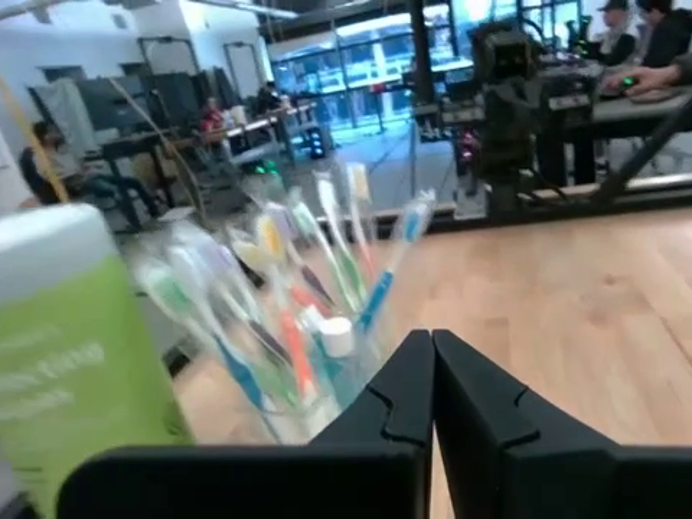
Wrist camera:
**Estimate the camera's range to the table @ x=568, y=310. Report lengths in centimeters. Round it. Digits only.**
46

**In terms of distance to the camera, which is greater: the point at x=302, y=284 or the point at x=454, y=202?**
point at x=454, y=202

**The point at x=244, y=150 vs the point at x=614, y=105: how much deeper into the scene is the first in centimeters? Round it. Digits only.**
405

